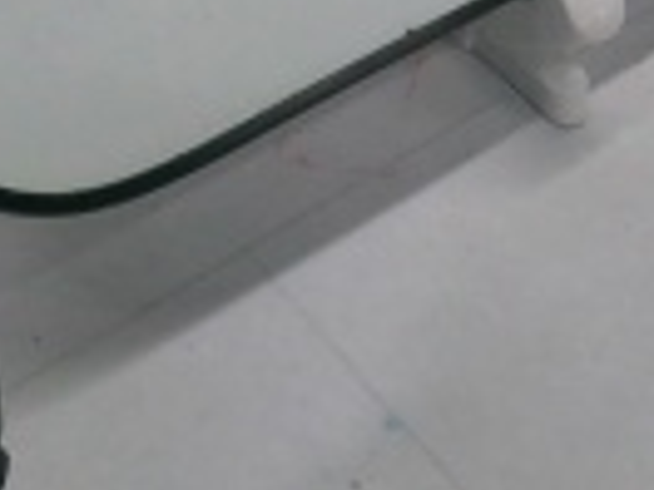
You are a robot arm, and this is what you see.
Query: which one closer to camera, the spot at pixel [374, 215] or the spot at pixel [101, 86]? Use a full sentence.
Result: The nearer to the camera, of the spot at pixel [374, 215] and the spot at pixel [101, 86], is the spot at pixel [101, 86].
Query: Need depth of the spot at pixel [131, 319] from the camera. I need it in cm. Use a full sentence.
Result: Relative to the camera, the spot at pixel [131, 319] sits at a depth of 18.7 cm.
Query: What is the true 3D distance from the spot at pixel [175, 175] to the spot at pixel [359, 205]? I need it in cm. Use a full sentence.
Result: The distance from the spot at pixel [175, 175] to the spot at pixel [359, 205] is 4.6 cm.
Query: Find the depth of the spot at pixel [359, 205]. I need it in cm. Use a full sentence.
Result: Judging by eye, the spot at pixel [359, 205] is 20.4 cm from the camera.
